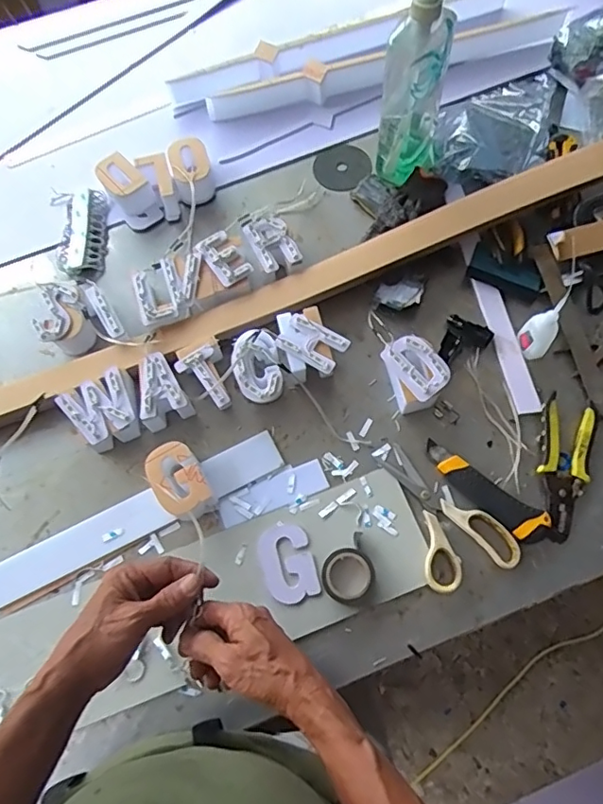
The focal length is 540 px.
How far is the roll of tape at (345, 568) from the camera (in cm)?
59.5
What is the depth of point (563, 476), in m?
0.624
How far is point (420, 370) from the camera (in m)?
0.649
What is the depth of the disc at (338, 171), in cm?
83.5
